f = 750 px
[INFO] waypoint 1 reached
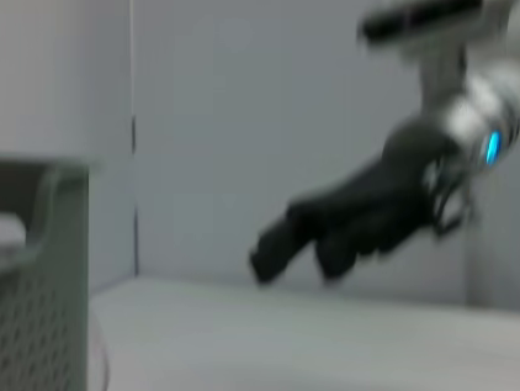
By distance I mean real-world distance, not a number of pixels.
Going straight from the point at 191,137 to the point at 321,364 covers 0.37 m.
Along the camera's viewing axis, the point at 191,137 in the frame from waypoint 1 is 0.91 m out.
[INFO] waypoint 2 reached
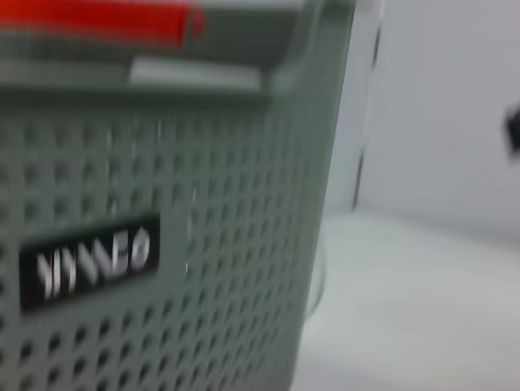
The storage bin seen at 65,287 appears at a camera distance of 0.22 m.
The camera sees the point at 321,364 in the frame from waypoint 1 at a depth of 0.64 m.
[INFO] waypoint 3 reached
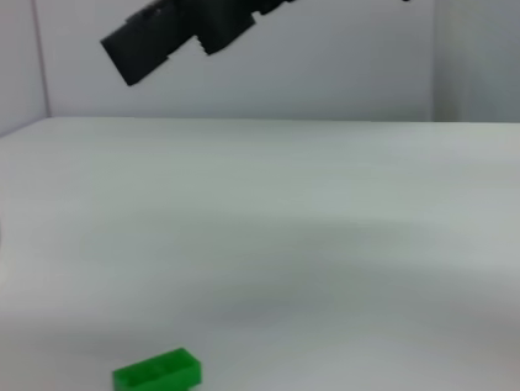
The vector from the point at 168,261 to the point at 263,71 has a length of 0.37 m.
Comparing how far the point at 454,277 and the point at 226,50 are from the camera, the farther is the point at 226,50.
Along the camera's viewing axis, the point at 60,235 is 0.46 m out.
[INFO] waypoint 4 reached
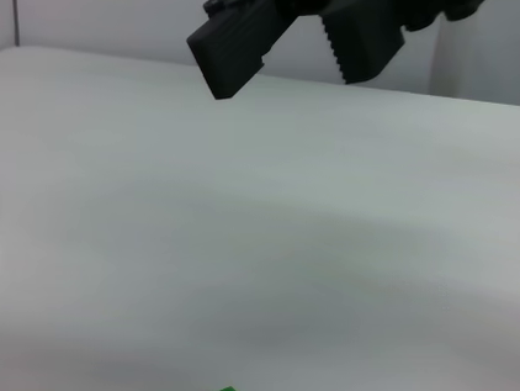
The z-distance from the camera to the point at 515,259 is 0.40 m.
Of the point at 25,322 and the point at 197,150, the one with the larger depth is the point at 197,150.
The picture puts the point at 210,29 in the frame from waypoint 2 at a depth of 0.43 m.
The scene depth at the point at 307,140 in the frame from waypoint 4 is 0.54 m.
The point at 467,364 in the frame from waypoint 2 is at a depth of 0.47 m.
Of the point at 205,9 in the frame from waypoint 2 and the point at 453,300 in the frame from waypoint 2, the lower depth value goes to the point at 205,9 in the frame from waypoint 2.
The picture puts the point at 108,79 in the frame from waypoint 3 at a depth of 0.78 m.
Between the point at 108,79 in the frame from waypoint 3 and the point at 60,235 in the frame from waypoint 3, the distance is 0.35 m.
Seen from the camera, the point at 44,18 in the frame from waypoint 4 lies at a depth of 0.71 m.
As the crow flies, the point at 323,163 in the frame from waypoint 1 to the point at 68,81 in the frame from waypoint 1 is 0.30 m.
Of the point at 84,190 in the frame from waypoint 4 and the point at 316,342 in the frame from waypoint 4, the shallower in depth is the point at 316,342 in the frame from waypoint 4.
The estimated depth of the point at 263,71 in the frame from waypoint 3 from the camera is 0.75 m.
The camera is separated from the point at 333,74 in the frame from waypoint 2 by 0.33 m.
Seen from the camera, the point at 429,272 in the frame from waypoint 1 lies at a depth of 0.86 m.
